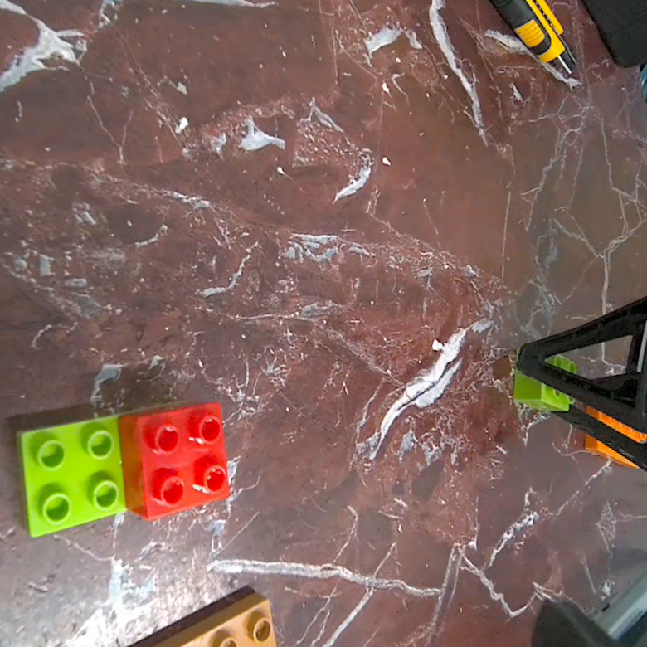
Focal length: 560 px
1. To get the small lime-green brick at column 75, row 488 over to the red square, would it have to go right or left in the image? Format: JSON
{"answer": "right"}
2. Can you tell me if the small lime-green brick at column 75, row 488 is narrow enough for a gripper that opens to 5 centimetres? Format: JSON
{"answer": true}
